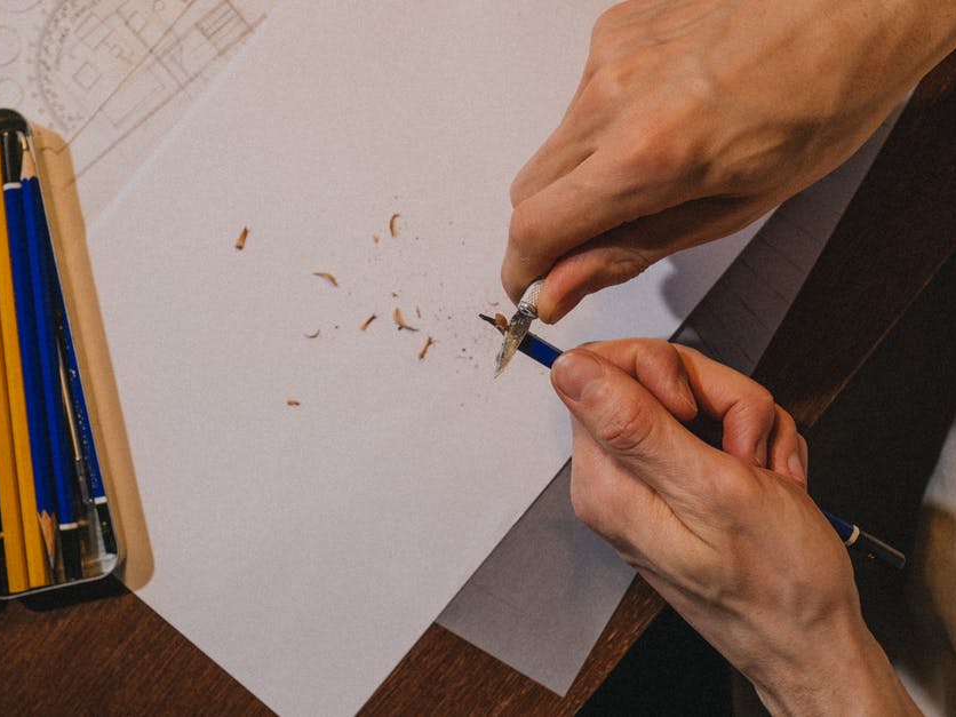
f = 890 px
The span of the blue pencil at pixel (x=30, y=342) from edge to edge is 0.6 cm.
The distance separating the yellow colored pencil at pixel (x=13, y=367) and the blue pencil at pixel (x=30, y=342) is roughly 1.2 cm.
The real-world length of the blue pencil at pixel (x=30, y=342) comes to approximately 17.2 cm.
